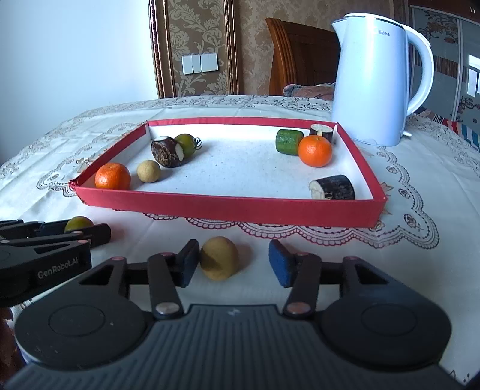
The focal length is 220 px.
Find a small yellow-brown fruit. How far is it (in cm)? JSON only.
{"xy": [219, 258], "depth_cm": 14.6}
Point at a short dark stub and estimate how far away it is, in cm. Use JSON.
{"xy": [322, 131], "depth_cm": 27.5}
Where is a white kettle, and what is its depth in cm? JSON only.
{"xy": [372, 81], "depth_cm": 29.2}
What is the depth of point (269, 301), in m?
0.135
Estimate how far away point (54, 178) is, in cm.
30.0
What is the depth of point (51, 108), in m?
0.830
